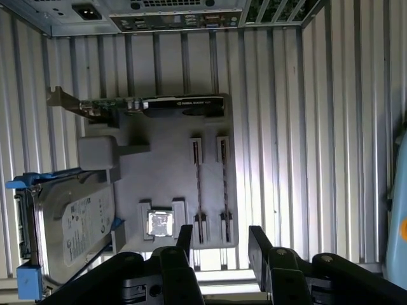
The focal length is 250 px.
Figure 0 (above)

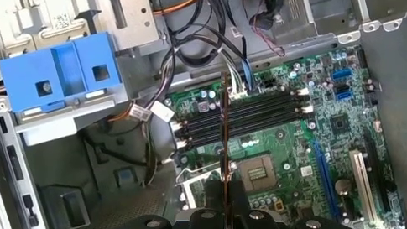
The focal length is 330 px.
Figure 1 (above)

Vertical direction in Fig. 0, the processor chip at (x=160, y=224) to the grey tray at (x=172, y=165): up.
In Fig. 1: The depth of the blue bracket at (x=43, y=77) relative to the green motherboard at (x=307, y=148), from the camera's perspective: closer.
